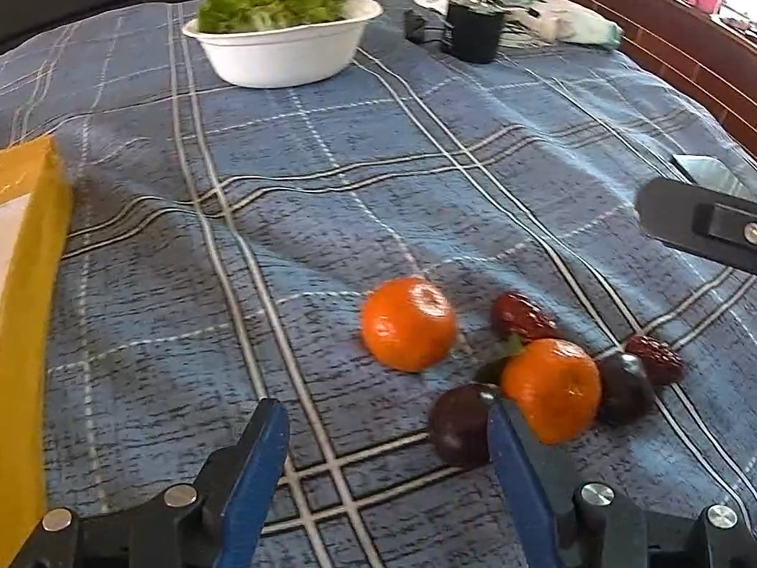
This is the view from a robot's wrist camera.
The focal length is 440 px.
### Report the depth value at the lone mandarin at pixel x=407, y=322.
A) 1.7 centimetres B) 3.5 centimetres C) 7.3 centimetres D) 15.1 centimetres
D) 15.1 centimetres

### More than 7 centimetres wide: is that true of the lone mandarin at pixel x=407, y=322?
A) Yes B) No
B) No

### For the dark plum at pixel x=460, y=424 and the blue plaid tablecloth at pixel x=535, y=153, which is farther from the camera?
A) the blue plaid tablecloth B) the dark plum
A) the blue plaid tablecloth

